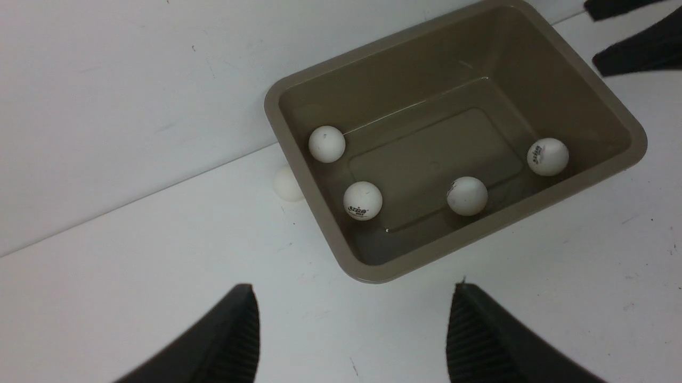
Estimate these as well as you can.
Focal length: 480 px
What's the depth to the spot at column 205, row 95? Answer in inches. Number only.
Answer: 17.8
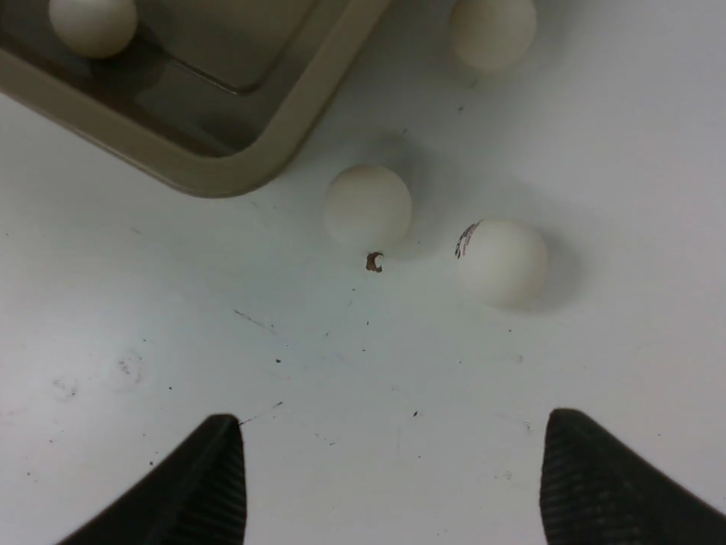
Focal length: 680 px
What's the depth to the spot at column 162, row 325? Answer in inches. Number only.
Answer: 12.8
